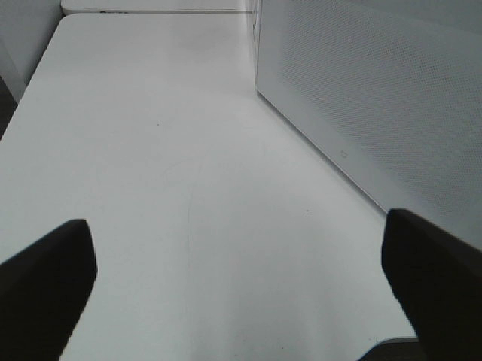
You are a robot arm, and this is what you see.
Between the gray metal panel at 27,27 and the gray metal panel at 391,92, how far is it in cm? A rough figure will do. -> ~53 centimetres
